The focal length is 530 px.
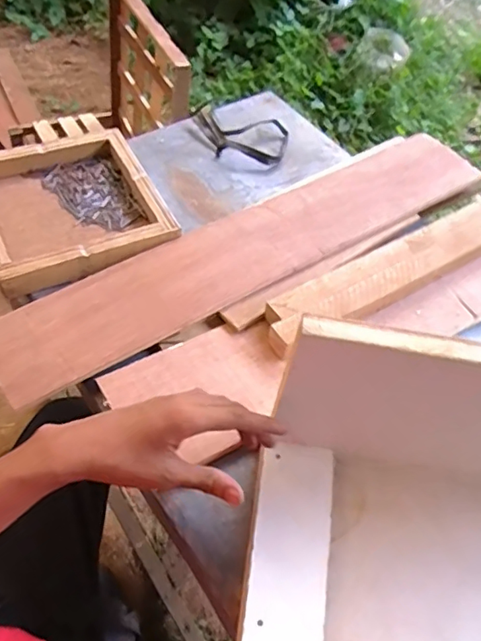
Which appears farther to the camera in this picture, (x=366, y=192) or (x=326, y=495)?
(x=366, y=192)

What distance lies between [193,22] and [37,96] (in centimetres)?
70.0

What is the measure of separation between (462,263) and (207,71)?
1725mm

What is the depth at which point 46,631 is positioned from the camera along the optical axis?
1.784ft

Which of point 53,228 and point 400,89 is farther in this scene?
point 400,89

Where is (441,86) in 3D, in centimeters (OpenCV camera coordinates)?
(81.3, -94.2, 234.6)

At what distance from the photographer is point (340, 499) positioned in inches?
19.18

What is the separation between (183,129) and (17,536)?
2.099 ft

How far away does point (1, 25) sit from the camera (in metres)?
2.259

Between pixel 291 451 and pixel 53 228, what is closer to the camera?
pixel 291 451

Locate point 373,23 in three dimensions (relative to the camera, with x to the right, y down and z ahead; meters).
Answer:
(0.507, -1.131, 2.232)

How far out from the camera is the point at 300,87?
6.559 feet

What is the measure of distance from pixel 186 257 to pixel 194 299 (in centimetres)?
6.9

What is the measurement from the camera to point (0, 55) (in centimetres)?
208.9

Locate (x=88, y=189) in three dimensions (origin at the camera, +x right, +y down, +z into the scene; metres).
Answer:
(-0.212, -0.178, 0.751)

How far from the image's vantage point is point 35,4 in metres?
2.311

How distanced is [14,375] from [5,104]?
180.0cm

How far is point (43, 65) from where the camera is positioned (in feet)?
7.097

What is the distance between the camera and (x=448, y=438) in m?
0.508

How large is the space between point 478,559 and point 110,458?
0.344 metres

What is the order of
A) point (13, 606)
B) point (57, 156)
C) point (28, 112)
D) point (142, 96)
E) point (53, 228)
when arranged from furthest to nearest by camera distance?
point (28, 112) → point (142, 96) → point (57, 156) → point (53, 228) → point (13, 606)

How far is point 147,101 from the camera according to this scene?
1430 mm

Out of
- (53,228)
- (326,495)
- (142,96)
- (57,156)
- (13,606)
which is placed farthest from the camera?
(142,96)
